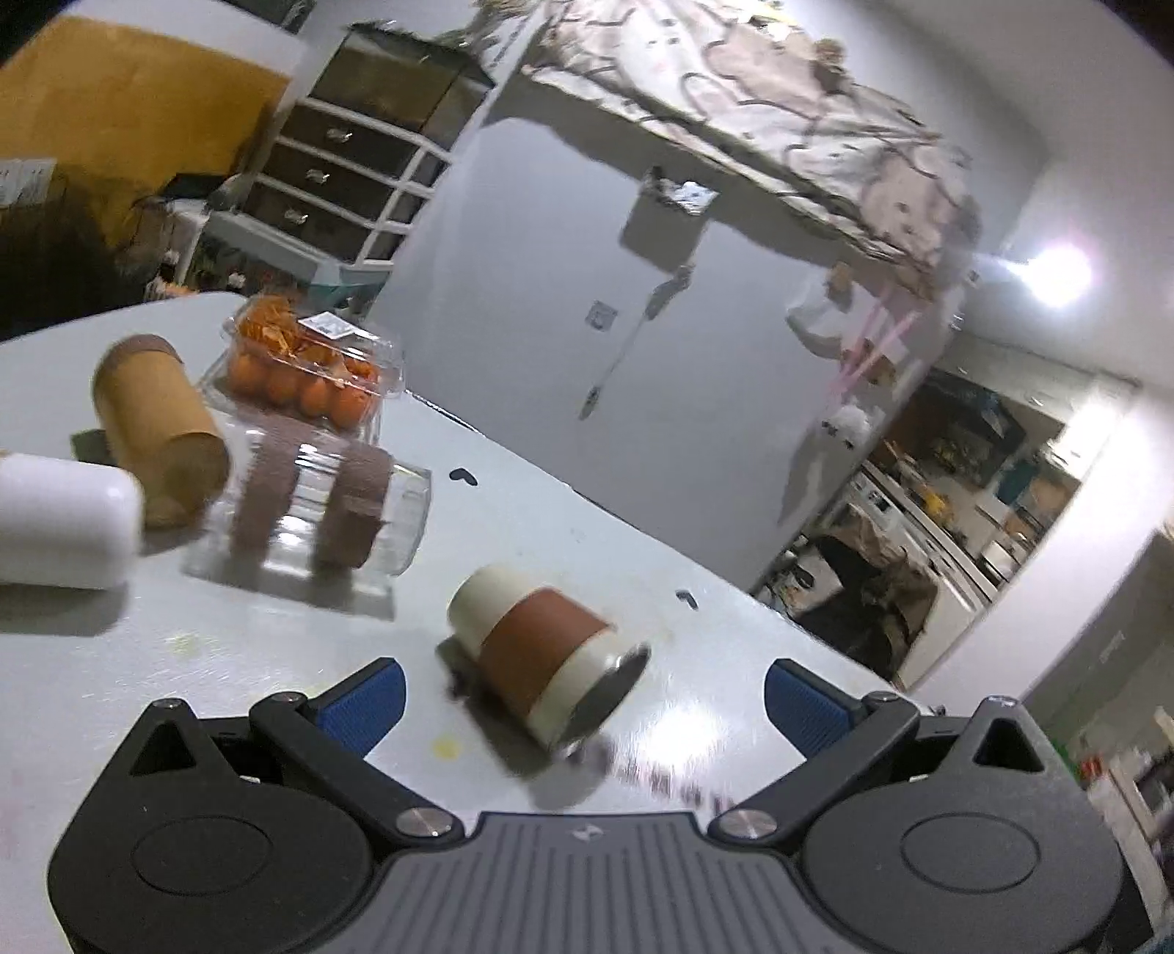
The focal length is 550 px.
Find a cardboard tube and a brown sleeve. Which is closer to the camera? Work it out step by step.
Cardboard tube: pixel (158, 430), depth ≈ 22.1 cm
Brown sleeve: pixel (547, 657), depth ≈ 27.4 cm
Depths: 22.1 < 27.4
Closer: cardboard tube
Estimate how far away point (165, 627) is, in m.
0.21
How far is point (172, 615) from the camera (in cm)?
22.0
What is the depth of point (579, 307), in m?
1.08
